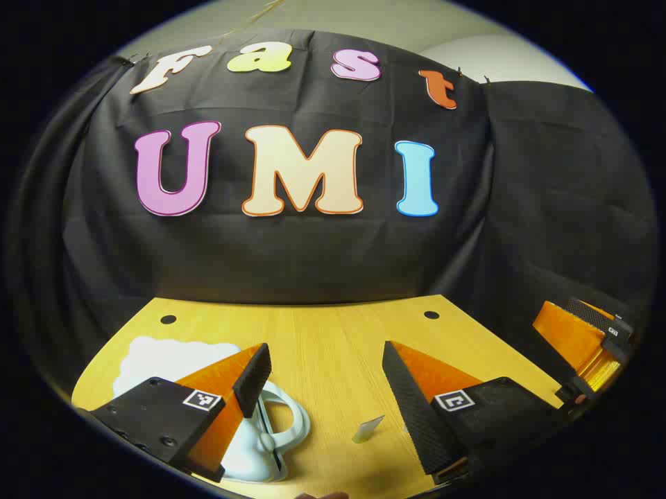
Q: Check which of the wooden table at <329, 346> and pixel <445, 302> is farther from the camera. Format: JSON
A: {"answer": "pixel <445, 302>"}
Q: Find how much deeper pixel <452, 160> is than pixel <374, 414> in this image. In metres, please. Format: JSON
A: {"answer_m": 0.394}
Q: Guess how far pixel <504, 154> is from the lens. In metres, please. Format: JSON
A: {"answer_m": 0.614}
